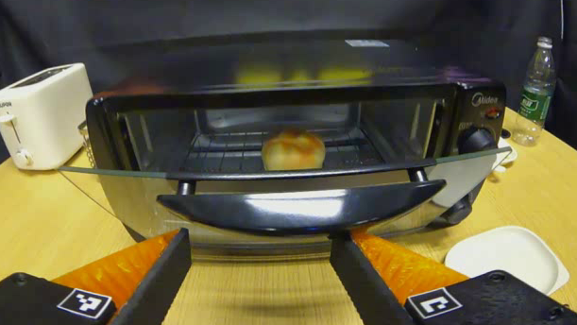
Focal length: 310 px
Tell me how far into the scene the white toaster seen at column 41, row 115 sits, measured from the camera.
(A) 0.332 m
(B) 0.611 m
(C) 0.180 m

A

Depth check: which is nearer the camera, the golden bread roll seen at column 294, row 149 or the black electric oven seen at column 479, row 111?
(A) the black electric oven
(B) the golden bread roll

A

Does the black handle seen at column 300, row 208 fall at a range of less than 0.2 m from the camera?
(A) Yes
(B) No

A

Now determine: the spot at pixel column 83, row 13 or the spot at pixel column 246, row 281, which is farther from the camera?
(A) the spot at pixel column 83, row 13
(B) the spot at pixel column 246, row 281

A

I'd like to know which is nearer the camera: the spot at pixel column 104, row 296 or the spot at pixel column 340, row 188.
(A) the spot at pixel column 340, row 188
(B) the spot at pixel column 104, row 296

B

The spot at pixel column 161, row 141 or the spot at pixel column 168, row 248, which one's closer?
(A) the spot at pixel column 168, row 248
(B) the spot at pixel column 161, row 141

A

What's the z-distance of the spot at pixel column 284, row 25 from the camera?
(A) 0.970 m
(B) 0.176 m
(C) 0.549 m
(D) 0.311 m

C

